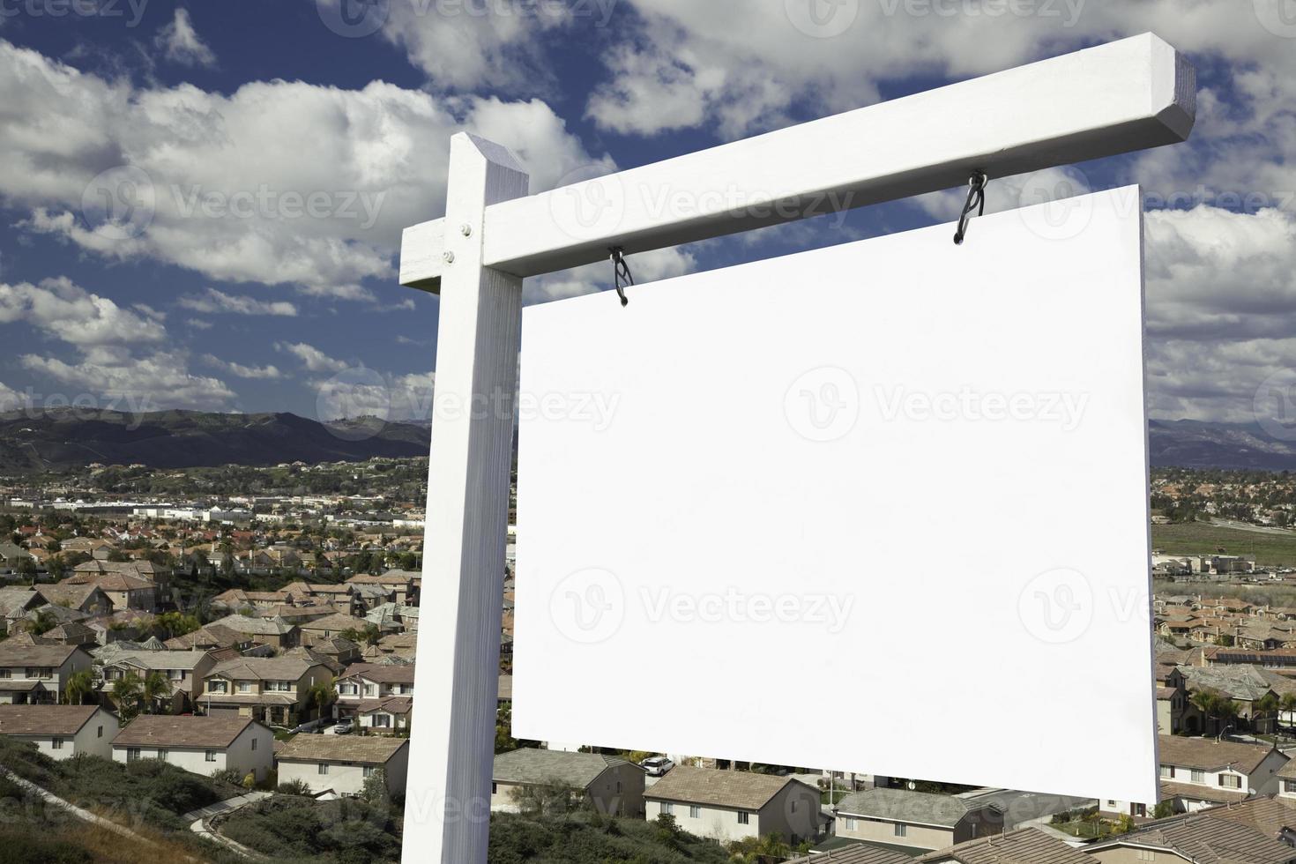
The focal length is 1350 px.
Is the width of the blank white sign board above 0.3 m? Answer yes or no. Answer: yes
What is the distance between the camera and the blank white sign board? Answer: It's 1.72 m away.
